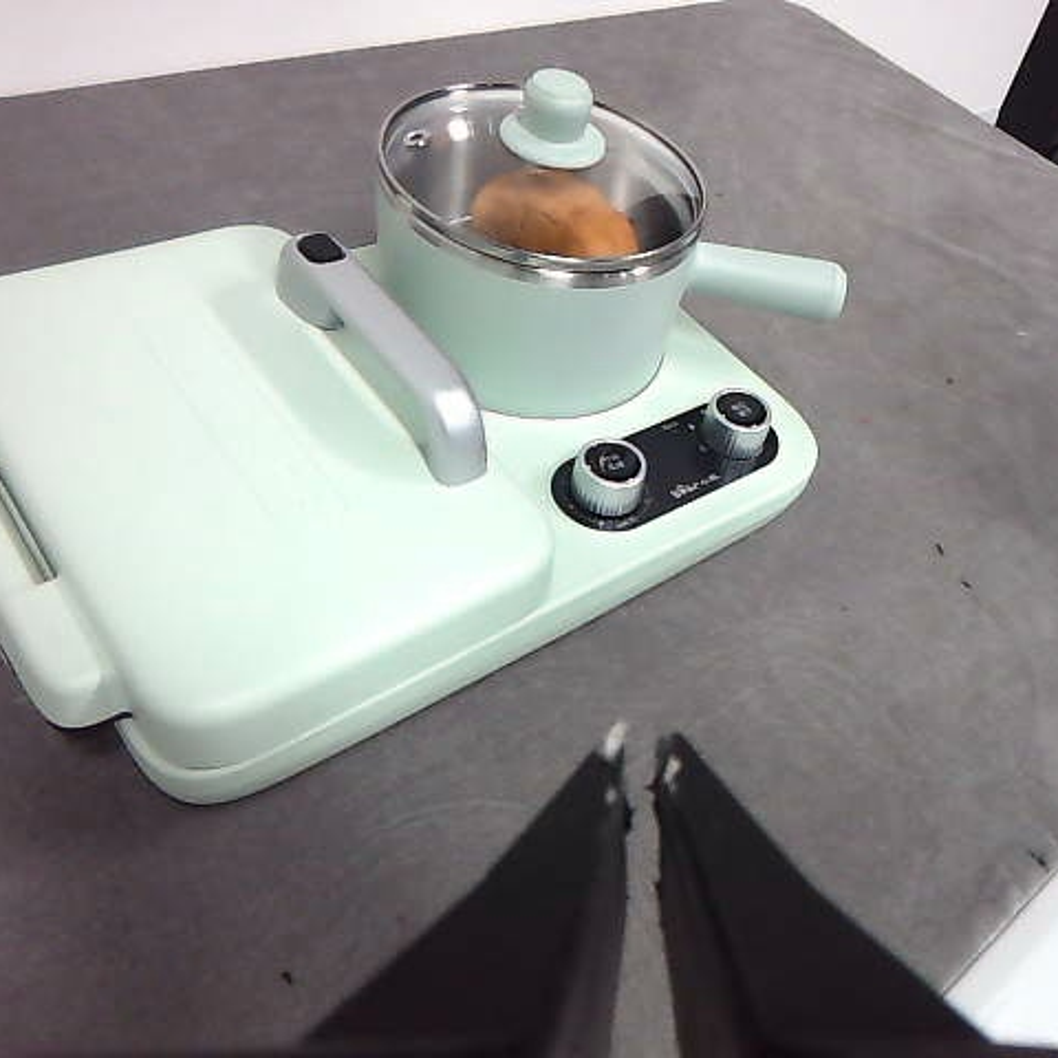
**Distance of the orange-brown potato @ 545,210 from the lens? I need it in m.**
0.455 metres.

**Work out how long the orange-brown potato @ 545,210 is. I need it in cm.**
7.2 centimetres.

